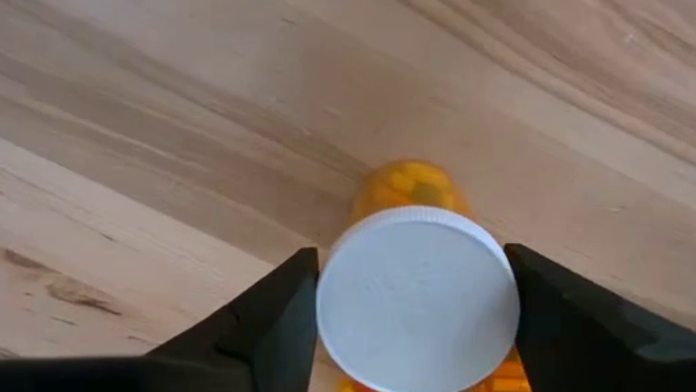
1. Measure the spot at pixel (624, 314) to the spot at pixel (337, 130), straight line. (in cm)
Approximately 10.5cm.
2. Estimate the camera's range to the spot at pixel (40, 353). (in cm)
Approximately 19.7cm.
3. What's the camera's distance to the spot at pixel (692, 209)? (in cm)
Approximately 14.6cm.
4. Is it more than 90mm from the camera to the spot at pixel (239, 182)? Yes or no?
Yes.
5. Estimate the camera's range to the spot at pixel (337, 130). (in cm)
Approximately 15.2cm.
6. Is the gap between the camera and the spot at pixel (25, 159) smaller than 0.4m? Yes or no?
Yes.
